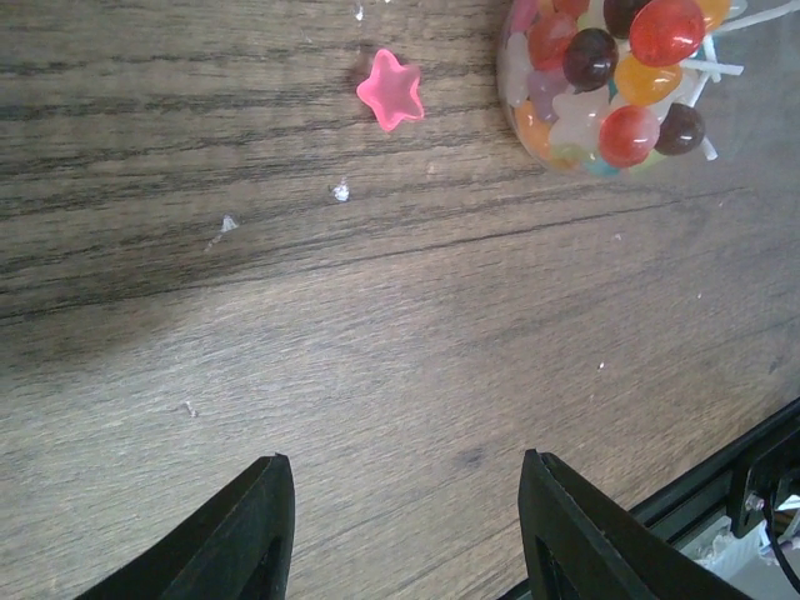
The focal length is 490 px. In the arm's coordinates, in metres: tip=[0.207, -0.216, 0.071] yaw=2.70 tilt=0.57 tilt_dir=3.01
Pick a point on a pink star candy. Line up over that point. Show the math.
Pink star candy: pixel (388, 93)
Where the gripper would land: (294, 370)
Error right in the image ≈ 0.031 m
Error up in the image ≈ 0.080 m
Image right, in the arm's axes = (cos(yaw), sin(yaw)) = (cos(2.70), sin(2.70)) = (-0.904, 0.427)
Image up, in the arm's axes = (-sin(yaw), cos(yaw)) = (-0.427, -0.904)
Move = error right × image right + error up × image up = 0.031 × (-0.904, 0.427) + 0.080 × (-0.427, -0.904) = (-0.062, -0.059) m
Target = tip + move = (0.207, -0.216) + (-0.062, -0.059) = (0.145, -0.275) m
Length of the move = √((-0.062)² + (-0.059)²) = 0.086 m
Lined up before moving (within 0.02 m)? 0.086 ≥ 0.02, so no
